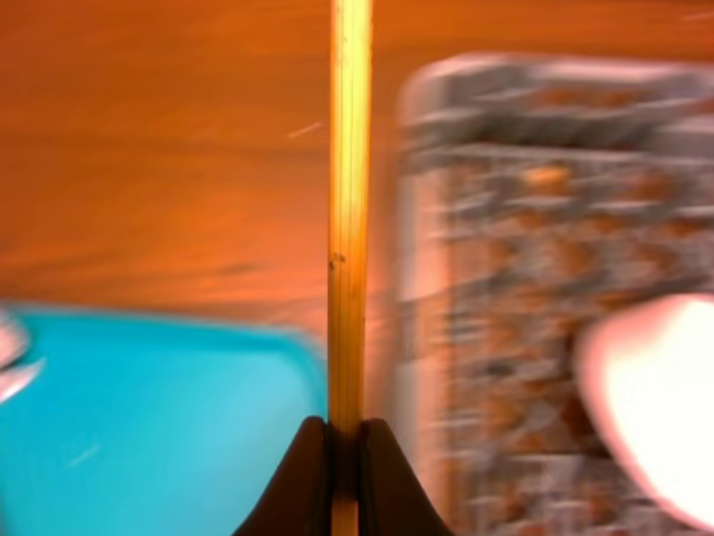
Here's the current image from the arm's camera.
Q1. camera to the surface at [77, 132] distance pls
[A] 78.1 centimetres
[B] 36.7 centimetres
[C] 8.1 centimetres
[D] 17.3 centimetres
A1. B

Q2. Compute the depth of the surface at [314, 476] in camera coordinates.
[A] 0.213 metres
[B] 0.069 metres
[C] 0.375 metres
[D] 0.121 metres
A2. B

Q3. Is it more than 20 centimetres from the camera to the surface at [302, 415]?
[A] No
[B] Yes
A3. B

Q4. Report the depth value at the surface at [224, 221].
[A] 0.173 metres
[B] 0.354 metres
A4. B

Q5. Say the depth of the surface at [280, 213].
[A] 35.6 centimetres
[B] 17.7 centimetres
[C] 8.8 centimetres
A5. A

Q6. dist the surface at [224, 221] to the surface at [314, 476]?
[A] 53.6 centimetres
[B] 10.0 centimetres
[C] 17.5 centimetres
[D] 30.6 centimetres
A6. D

